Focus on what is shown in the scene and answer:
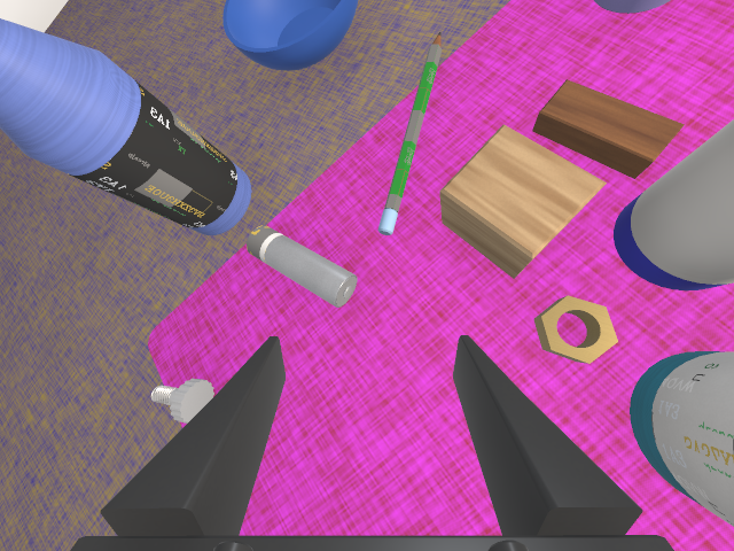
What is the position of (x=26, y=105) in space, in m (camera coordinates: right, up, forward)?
(-0.130, 0.065, 0.112)

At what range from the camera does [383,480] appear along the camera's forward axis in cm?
14.7

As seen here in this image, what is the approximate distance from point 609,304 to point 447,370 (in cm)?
8.1

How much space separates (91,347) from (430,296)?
0.256 metres

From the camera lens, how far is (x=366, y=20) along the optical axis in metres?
0.220

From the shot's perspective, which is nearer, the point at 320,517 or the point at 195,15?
the point at 320,517

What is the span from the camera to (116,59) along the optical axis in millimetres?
303

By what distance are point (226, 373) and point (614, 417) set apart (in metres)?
0.205

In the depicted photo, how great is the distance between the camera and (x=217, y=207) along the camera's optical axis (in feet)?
0.622

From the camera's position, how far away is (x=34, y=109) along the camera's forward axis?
113 mm

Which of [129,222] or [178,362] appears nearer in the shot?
[178,362]

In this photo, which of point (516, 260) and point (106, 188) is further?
point (106, 188)

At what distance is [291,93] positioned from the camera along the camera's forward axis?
0.735 feet

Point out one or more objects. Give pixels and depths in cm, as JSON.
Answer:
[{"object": "nut", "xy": [592, 321], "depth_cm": 13.0}, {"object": "bolt", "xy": [185, 398], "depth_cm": 16.4}, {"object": "bowl", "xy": [286, 26], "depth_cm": 23.7}, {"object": "pencil", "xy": [411, 139], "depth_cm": 17.7}, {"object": "block", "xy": [514, 199], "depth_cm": 12.1}, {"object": "bottle", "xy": [112, 132], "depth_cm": 12.9}]

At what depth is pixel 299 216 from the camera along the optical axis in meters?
0.196

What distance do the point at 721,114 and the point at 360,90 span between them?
0.196m

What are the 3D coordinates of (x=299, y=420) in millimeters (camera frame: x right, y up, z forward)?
(-38, -82, 165)

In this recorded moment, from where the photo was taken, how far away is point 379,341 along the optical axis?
6.42 inches
